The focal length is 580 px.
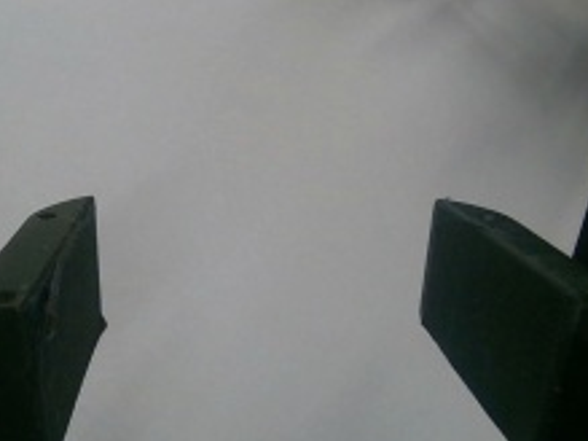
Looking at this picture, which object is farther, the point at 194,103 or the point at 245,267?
the point at 194,103

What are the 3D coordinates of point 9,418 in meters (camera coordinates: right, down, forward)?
(-0.036, 0.025, 0.068)

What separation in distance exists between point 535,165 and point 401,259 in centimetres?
12.0

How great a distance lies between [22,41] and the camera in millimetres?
201

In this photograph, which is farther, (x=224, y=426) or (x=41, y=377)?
(x=224, y=426)

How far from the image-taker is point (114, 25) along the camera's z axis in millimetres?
227

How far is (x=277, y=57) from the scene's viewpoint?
0.865 ft

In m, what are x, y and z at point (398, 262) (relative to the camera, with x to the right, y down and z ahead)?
(0.039, 0.016, 0.235)

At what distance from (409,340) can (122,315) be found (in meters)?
0.105

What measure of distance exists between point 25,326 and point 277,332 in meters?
0.132

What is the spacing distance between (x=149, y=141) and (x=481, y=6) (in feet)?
0.840

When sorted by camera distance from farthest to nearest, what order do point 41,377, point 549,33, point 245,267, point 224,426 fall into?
1. point 549,33
2. point 245,267
3. point 224,426
4. point 41,377

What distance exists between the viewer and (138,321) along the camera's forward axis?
0.170 metres

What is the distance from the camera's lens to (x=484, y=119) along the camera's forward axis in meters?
0.314

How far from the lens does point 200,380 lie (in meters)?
0.171

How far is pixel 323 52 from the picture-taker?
0.281 metres

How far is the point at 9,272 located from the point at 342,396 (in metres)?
0.140

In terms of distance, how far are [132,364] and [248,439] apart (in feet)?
0.133

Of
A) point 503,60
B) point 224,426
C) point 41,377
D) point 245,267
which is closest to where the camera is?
point 41,377

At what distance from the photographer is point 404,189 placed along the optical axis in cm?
25.9

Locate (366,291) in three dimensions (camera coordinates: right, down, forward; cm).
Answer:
(2.5, 2.6, 22.0)

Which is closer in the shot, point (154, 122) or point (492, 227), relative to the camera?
point (492, 227)

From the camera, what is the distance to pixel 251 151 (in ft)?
0.746
